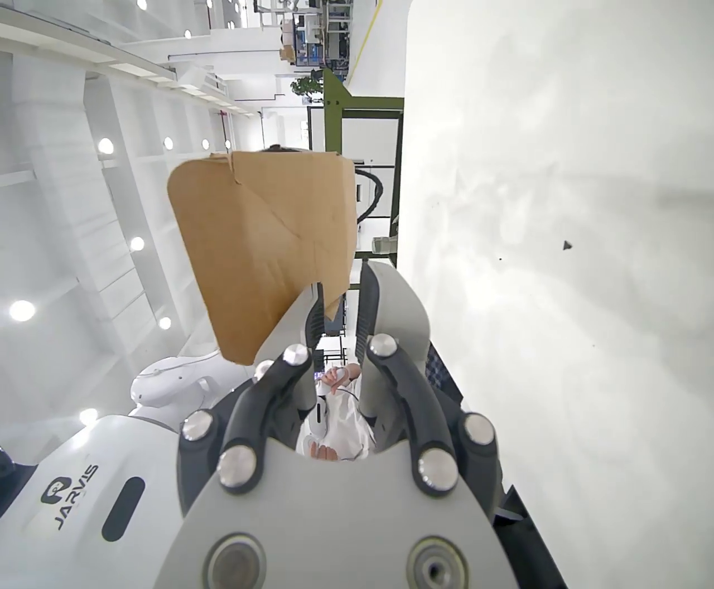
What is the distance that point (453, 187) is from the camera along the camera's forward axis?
37.5 cm

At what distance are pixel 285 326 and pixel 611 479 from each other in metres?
0.25

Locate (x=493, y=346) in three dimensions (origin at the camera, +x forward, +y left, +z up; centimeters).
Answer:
(30.8, -16.6, -7.3)

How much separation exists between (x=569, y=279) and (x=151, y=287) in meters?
5.31

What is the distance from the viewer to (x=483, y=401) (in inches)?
13.25

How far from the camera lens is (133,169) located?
3676mm

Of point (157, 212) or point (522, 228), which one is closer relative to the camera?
point (522, 228)

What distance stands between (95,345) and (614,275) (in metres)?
5.00

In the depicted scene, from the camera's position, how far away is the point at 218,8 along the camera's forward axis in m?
4.38

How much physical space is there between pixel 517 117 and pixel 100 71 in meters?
4.88

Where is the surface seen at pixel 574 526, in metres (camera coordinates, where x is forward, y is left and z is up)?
(0.195, -0.185, -0.202)

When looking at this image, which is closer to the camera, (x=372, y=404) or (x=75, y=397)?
(x=372, y=404)

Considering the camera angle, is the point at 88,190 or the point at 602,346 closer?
the point at 602,346

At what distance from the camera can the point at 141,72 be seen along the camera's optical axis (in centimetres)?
325.5

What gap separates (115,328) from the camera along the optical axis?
11.434ft

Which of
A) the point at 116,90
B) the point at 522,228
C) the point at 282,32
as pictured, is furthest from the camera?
the point at 282,32

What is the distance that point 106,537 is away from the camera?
0.795 ft

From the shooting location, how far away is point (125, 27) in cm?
302.7

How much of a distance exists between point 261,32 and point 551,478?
5691 mm

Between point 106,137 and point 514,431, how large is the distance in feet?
17.79

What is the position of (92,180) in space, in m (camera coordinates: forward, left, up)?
(3.272, 3.489, 1.381)

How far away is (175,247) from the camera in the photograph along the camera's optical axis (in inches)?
177.86

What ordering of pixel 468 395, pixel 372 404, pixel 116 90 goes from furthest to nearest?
1. pixel 116 90
2. pixel 468 395
3. pixel 372 404
